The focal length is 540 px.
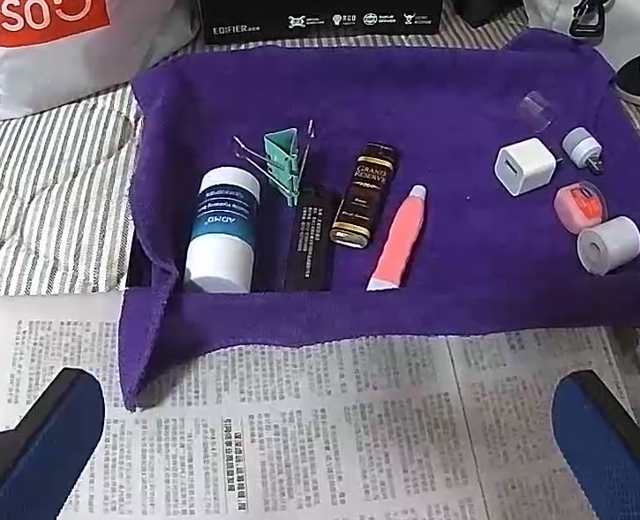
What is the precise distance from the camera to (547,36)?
382mm

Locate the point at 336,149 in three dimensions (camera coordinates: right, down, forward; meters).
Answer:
(0.011, -0.075, 0.363)

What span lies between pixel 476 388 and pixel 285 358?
0.10 meters

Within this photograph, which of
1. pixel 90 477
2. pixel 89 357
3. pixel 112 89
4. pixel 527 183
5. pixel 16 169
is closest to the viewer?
pixel 90 477

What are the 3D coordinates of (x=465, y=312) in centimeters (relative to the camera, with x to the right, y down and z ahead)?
(7.5, 2.7, 27.2)

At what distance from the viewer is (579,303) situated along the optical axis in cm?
27.2

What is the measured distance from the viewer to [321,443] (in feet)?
0.85

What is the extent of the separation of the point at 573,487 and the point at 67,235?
337 millimetres

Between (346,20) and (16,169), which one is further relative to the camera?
(346,20)

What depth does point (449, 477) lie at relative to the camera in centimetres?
24.8

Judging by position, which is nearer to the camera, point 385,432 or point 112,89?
point 385,432

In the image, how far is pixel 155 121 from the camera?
0.34 meters

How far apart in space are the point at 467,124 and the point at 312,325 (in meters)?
0.20

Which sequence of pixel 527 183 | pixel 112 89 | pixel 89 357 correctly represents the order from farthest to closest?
pixel 112 89 > pixel 527 183 > pixel 89 357

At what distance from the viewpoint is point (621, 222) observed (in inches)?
11.55

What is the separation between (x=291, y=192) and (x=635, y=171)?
23.7 centimetres

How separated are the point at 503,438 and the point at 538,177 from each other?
168mm

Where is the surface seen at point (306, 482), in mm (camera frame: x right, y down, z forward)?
(-7, 108, 248)

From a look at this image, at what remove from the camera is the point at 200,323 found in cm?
26.7

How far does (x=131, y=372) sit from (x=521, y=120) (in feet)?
1.03

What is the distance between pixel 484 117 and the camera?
38.1 cm

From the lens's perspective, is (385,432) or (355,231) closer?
(385,432)

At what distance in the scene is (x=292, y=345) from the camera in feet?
0.94
